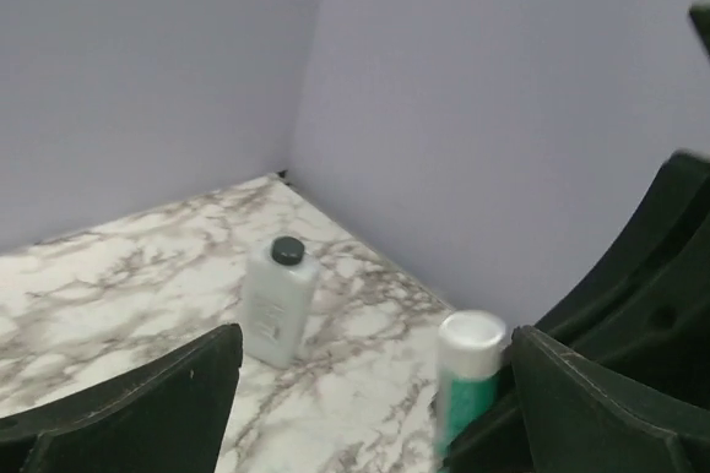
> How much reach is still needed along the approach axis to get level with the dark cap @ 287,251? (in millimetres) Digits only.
268
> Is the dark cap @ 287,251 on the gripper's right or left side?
left
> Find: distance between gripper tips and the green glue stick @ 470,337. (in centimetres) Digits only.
2.9
